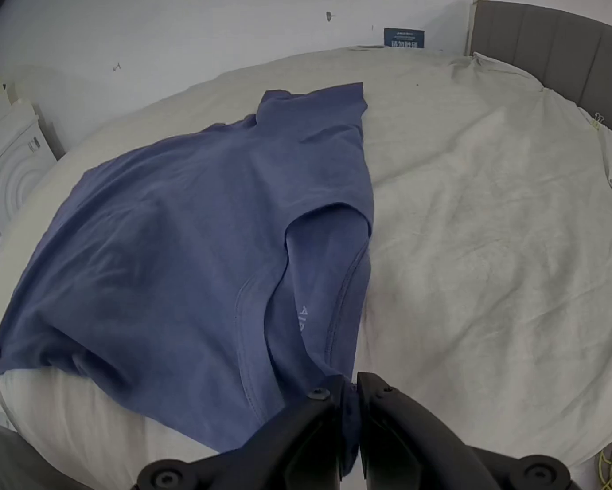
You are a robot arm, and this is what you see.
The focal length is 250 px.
Q1. What depth would a depth sensor at the camera report for pixel x=536, y=107? (in cm)
A1. 30 cm

Q2. how far pixel x=243, y=229 from pixel x=170, y=448
(in cm)
A2. 17 cm

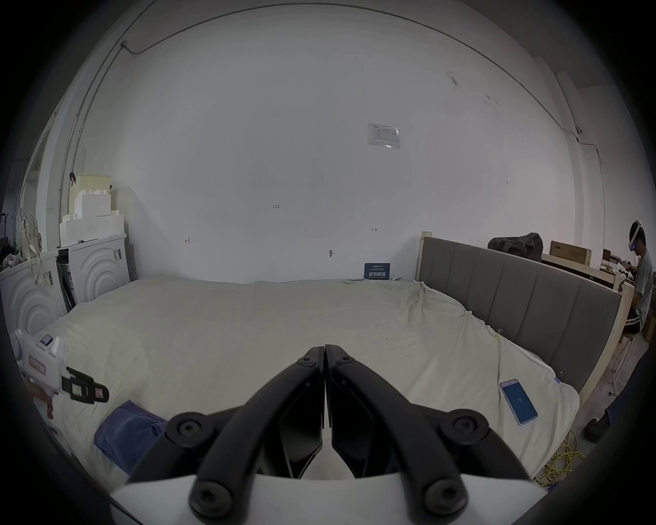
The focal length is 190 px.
Q3. What depth would a depth sensor at the camera report for pixel x=429, y=316? (in cm)
A3. 69 cm

Q4. how far pixel x=290, y=211 from pixel x=429, y=316
(in cm)
A4. 92 cm

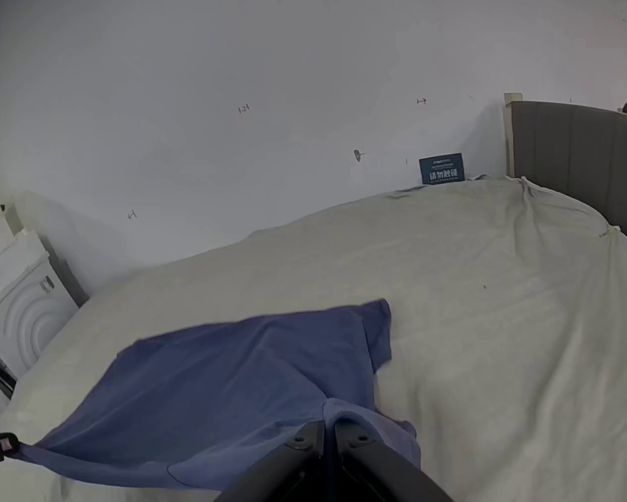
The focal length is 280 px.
Q5. What depth would a depth sensor at the camera report for pixel x=471, y=461? (in cm)
A5. 20 cm

Q6. how far pixel x=271, y=133 from pixel x=471, y=461
(in cm)
A6. 103 cm

